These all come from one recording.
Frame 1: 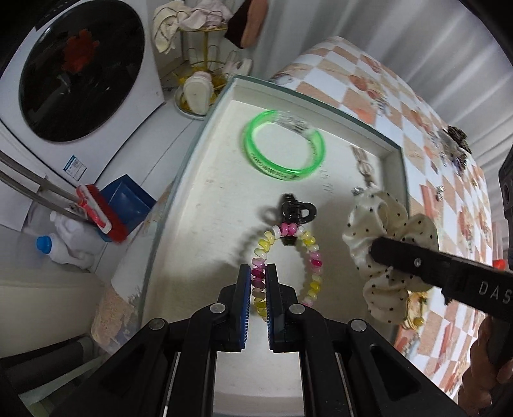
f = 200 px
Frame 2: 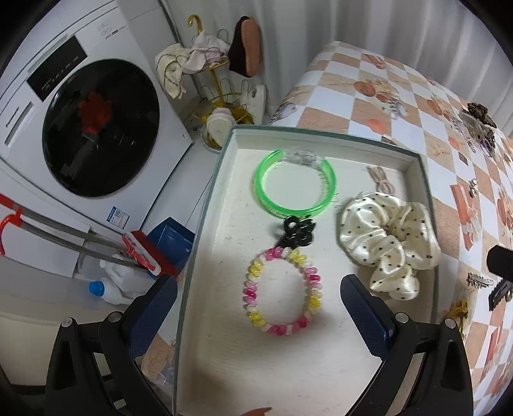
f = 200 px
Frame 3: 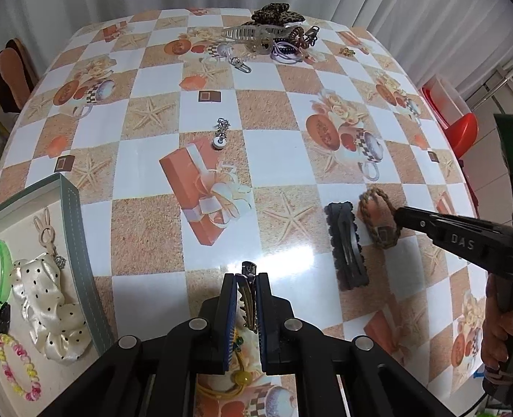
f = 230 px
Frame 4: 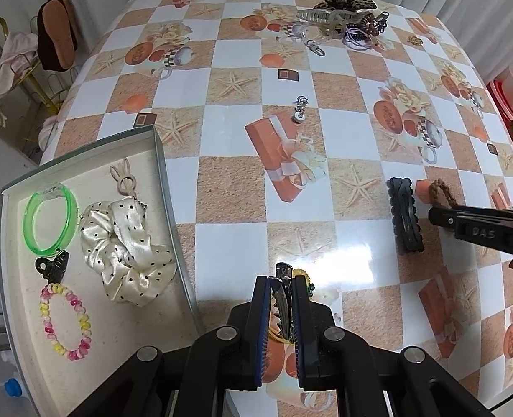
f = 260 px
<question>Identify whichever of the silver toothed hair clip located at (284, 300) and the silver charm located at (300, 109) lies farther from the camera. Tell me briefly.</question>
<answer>The silver charm is the farther one.</answer>
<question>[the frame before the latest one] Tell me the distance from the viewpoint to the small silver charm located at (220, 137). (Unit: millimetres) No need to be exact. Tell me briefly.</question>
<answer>Looks like 207 millimetres.</answer>
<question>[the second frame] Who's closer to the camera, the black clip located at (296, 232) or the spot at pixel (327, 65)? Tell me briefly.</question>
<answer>Going with the black clip located at (296, 232).</answer>
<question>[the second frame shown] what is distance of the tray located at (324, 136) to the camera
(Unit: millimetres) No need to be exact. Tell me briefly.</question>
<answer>I'd estimate 178 millimetres.</answer>
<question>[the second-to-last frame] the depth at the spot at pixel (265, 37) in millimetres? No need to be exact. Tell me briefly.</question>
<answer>Approximately 276 millimetres.</answer>
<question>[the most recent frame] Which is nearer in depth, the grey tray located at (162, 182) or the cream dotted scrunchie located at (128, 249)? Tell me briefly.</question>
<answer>I'd say the cream dotted scrunchie.</answer>
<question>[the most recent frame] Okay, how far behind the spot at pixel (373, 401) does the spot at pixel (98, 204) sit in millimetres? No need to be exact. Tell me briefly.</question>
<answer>That's about 150 millimetres.</answer>
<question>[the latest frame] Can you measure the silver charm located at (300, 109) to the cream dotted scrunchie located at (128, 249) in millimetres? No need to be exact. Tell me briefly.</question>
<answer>221 millimetres</answer>
